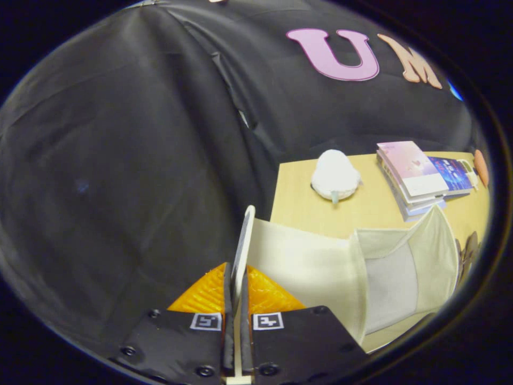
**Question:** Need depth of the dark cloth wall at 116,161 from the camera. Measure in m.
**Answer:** 0.242

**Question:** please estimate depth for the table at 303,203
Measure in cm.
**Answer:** 53.2

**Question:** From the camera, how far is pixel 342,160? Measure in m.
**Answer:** 0.461

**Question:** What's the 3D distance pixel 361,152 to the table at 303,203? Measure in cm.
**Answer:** 47.8

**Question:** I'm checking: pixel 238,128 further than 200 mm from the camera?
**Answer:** yes

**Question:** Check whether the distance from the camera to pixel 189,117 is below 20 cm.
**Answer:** no

